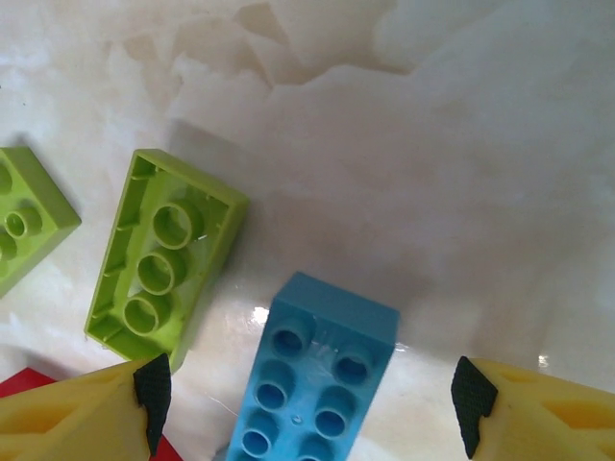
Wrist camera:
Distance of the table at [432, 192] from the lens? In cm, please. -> 9.5 cm
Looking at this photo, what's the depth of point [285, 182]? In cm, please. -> 10.5 cm
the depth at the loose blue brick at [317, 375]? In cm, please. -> 9.5 cm
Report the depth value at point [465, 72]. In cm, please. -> 8.7 cm
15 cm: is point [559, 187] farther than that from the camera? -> no
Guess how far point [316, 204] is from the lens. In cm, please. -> 10.4 cm
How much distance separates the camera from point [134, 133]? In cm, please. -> 11.4 cm
